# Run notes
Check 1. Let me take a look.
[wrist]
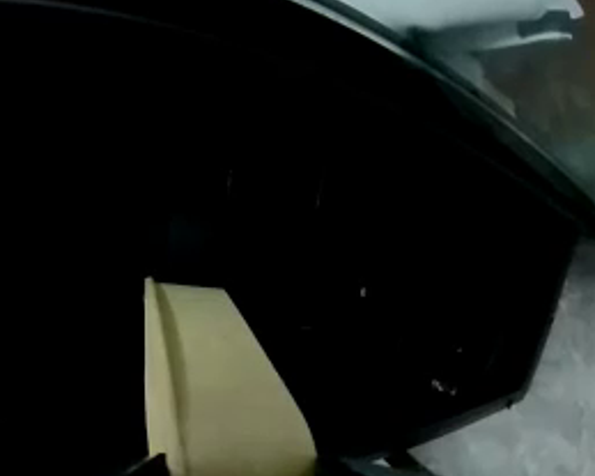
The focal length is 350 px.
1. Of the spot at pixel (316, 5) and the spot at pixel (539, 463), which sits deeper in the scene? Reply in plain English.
Between the spot at pixel (539, 463) and the spot at pixel (316, 5), the one that lies farther from the camera is the spot at pixel (539, 463).
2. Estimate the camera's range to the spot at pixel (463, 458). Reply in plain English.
The range from the camera to the spot at pixel (463, 458) is 0.700 metres.
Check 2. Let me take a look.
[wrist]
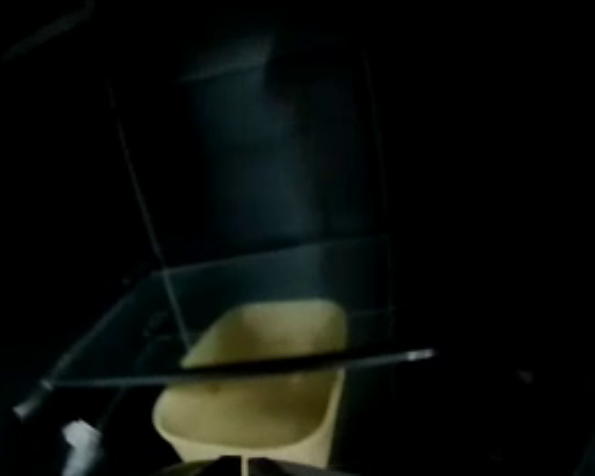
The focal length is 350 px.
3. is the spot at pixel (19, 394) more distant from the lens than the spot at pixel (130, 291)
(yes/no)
no
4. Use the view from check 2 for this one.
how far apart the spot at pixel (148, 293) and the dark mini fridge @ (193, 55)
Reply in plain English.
The distance of the spot at pixel (148, 293) from the dark mini fridge @ (193, 55) is about 0.272 metres.
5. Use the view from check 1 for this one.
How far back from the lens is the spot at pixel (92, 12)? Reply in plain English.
Along the camera's viewing axis, the spot at pixel (92, 12) is 0.127 metres out.
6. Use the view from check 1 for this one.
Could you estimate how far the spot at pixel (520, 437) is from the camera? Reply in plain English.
The distance from the camera to the spot at pixel (520, 437) is 0.624 metres.
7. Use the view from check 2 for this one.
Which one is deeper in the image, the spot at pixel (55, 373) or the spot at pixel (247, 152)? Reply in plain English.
Between the spot at pixel (247, 152) and the spot at pixel (55, 373), the one lying at greater depth is the spot at pixel (247, 152).
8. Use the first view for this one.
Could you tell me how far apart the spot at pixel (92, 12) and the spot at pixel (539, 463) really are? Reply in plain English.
Measured point to point, the spot at pixel (92, 12) and the spot at pixel (539, 463) are 0.938 metres apart.
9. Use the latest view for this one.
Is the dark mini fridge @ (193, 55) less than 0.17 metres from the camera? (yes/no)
no
